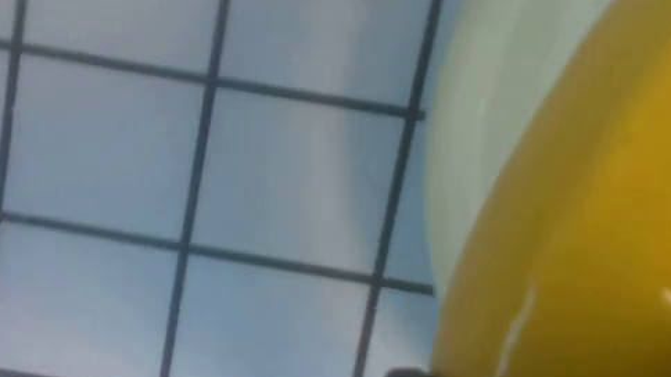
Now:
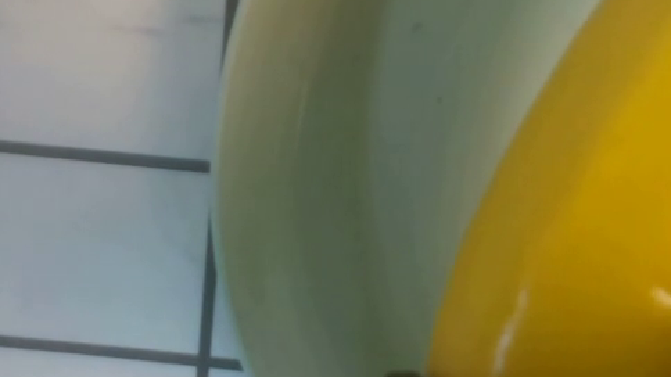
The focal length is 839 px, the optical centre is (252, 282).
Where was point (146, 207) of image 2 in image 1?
[338, 147]
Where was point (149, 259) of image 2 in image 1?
[336, 192]
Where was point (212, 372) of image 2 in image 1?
[381, 291]
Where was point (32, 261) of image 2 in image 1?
[237, 188]
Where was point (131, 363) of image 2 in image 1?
[312, 279]
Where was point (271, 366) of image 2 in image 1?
[437, 286]
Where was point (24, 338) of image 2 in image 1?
[223, 253]
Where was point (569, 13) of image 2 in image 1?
out of view
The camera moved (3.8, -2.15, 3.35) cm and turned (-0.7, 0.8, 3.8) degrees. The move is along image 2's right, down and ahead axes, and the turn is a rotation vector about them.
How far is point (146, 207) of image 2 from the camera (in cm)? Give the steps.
In image 1: (338, 147)
Lens distortion: small
Without the rotation = (338, 147) rotated by (0.7, -0.8, -3.8) degrees = (317, 132)
Parallax in x = 317 - 146 = 171 px
Pixels from centre = 317 - 252 = 65 px
Depth = (focal length * move right - pixels from centre * move ahead) / parallax = (839 * 3.8 - 65 * 3.35) / 171 = (3188.2 - 217.75) / 171 = 2970.45 / 171 = 17.4 cm
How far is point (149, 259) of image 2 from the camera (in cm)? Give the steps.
In image 1: (336, 192)
Lens distortion: small
Without the rotation = (336, 192) rotated by (0.7, -0.8, -3.8) degrees = (318, 177)
Parallax in x = 318 - 149 = 169 px
Pixels from centre = 318 - 252 = 66 px
Depth = (focal length * move right - pixels from centre * move ahead) / parallax = (839 * 3.8 - 66 * 3.35) / 169 = (3188.2 - 221.1) / 169 = 2967.1 / 169 = 17.6 cm
